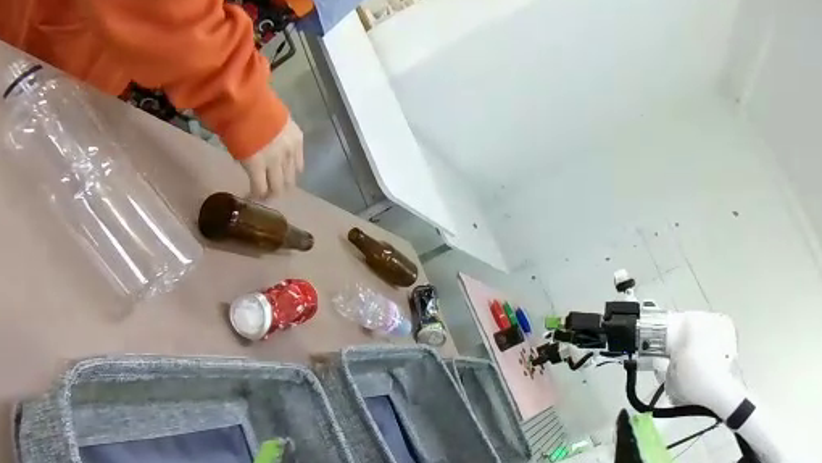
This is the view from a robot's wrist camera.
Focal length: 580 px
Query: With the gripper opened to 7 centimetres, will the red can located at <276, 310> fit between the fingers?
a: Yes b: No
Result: a
